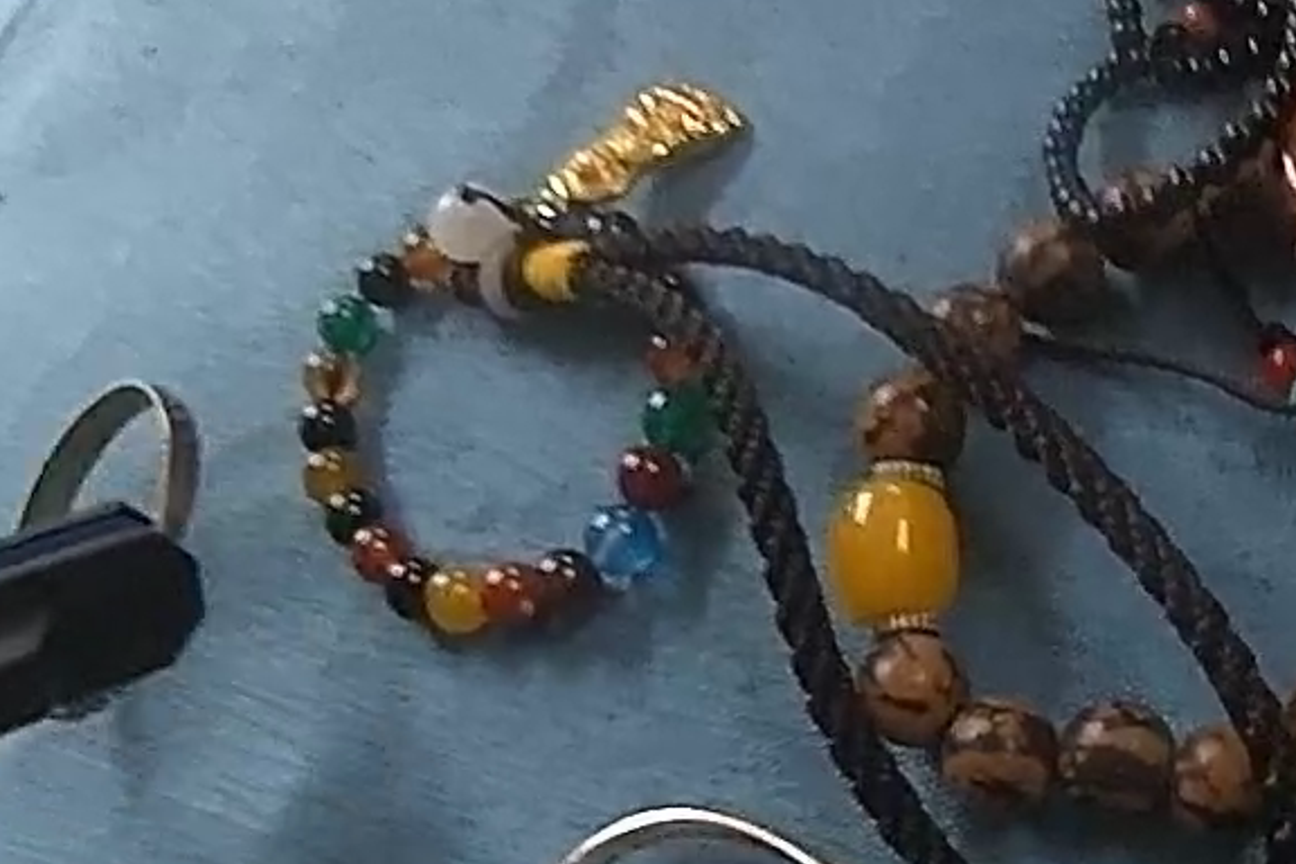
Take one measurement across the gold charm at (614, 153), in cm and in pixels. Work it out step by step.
Physical size ≈ 2.7 cm
Endpoints: (541, 194), (719, 97)
Size in pixels = sqrt((719 - 541)^2 + (194 - 97)^2) = 203 px
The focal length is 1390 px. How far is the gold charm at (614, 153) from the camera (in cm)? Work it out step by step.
Depth = focal length * physical size / size in pixels = 1390 * 2.7 / 203 = 18.5 cm
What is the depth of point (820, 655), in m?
0.137
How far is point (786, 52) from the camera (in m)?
0.179
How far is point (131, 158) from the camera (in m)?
0.234
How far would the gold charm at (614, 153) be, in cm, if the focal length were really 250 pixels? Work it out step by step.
Depth = focal length * physical size / size in pixels = 250 * 2.7 / 203 = 3.3 cm
